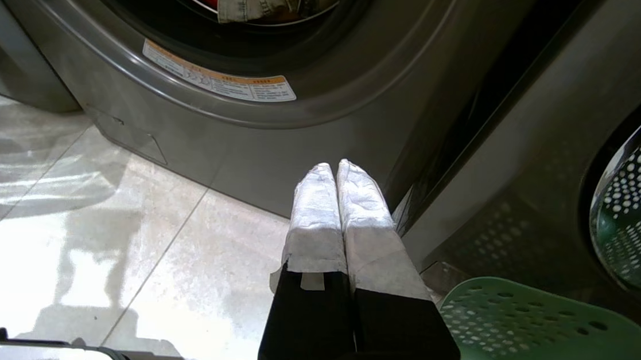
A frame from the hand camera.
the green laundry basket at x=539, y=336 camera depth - 0.563 meters
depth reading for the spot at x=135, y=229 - 0.754 meters
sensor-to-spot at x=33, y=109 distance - 0.865 meters
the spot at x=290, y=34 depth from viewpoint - 0.518 meters
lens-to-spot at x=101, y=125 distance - 0.767 meters
